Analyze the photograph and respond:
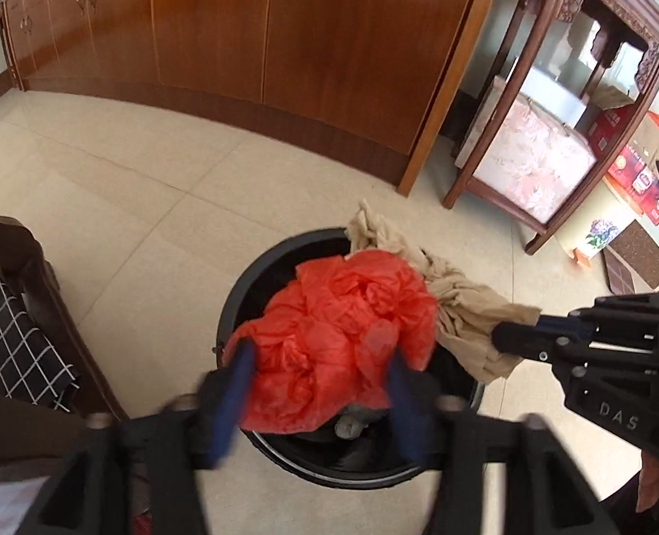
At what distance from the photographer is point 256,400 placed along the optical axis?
0.09 m

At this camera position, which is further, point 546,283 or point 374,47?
point 546,283

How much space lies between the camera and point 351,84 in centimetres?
55.1

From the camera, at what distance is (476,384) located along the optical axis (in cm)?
23.4

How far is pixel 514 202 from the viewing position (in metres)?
0.65

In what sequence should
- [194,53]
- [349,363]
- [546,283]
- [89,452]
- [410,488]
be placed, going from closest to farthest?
[89,452] → [349,363] → [410,488] → [194,53] → [546,283]

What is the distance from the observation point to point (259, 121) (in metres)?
0.72

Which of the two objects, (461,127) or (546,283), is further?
(461,127)

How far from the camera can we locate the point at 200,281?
50.4cm

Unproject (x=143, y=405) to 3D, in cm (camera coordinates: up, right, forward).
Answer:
(-21.7, -28.7, 36.9)

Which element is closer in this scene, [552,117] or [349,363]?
[349,363]

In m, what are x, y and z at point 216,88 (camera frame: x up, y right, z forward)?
(0.482, -0.297, 0.665)

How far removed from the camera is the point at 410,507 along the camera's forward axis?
35.7 centimetres

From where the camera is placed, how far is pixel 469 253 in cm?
66.1

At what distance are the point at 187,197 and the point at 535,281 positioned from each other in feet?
2.89

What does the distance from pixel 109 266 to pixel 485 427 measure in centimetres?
63.0

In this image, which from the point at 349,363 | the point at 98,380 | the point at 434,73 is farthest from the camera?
the point at 434,73

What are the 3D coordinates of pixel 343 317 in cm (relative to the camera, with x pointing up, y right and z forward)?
(-1.7, 0.5, 10.4)

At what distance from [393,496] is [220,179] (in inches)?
28.41

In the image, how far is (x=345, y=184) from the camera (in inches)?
27.67

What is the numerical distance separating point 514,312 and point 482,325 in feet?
0.07

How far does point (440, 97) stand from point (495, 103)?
134mm

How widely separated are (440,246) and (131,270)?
65.2cm
